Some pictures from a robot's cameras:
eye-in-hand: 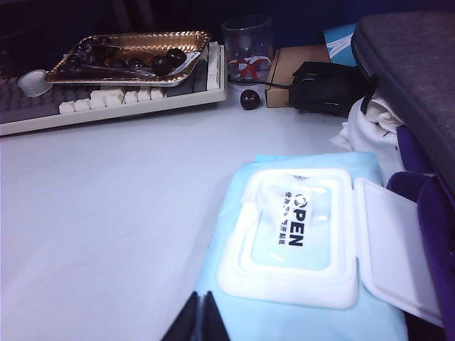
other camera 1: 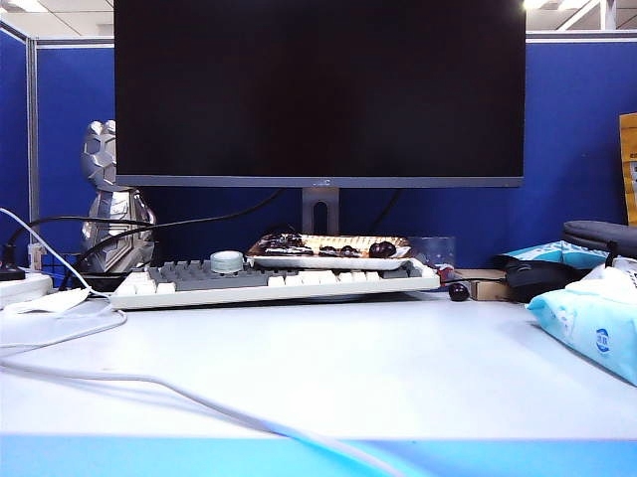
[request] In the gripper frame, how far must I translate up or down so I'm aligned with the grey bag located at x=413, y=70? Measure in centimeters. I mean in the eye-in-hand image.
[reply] up: 1.2
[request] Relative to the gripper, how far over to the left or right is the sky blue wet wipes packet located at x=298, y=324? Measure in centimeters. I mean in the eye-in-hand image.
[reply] right: 4.5
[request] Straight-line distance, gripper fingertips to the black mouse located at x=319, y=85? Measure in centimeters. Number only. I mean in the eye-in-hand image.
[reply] 35.2
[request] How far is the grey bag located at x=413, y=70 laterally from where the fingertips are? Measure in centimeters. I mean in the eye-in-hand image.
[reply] right: 15.2
